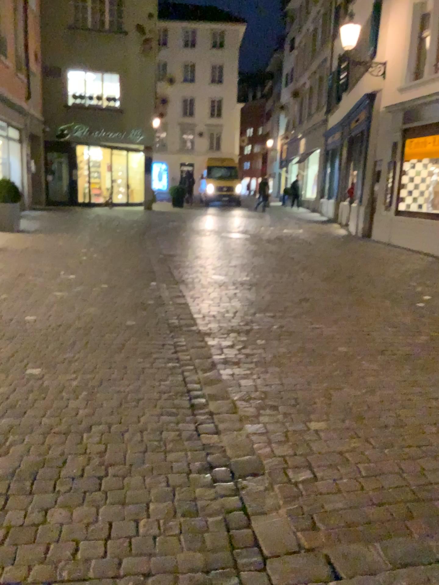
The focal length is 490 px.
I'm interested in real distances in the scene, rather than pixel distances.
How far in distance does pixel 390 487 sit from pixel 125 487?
1170 mm

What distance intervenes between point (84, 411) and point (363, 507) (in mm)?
1511

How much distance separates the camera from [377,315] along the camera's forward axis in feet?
16.1

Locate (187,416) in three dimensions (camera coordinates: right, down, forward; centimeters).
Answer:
(-18, 73, 276)

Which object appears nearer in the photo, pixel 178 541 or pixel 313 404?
pixel 178 541

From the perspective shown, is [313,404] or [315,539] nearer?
[315,539]

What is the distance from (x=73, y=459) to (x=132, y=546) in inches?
24.2

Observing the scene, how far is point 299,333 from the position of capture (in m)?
4.26

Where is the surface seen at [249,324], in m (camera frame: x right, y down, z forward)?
(0.28, 0.35, 4.44)

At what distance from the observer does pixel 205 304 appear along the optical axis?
16.4 feet

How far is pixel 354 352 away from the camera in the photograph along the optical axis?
152 inches

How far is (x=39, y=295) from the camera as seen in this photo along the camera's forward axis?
16.0ft

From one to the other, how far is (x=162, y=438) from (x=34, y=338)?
5.63ft

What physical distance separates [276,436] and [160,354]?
4.36 ft

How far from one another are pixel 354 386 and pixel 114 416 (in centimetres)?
158

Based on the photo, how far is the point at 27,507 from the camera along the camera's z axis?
1920 millimetres

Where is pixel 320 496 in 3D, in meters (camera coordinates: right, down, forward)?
(0.44, 0.90, 2.10)

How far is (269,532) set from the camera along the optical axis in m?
1.88

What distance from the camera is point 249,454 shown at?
2.40 m

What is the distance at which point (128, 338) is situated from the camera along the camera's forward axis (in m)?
3.91
